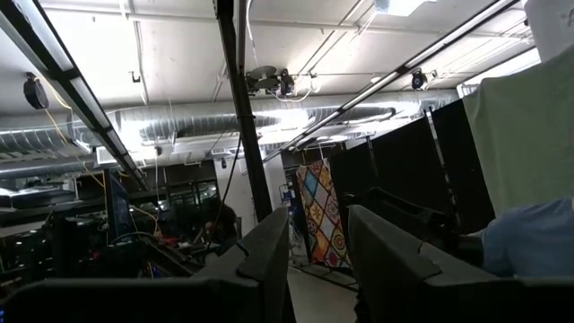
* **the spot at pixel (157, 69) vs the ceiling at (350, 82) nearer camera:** The spot at pixel (157, 69).
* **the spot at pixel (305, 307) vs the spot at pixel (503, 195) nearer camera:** The spot at pixel (503, 195).
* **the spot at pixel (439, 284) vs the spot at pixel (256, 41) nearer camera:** The spot at pixel (439, 284).
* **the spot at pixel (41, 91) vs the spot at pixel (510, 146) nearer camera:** The spot at pixel (510, 146).
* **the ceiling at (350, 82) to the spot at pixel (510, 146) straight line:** 319 cm.
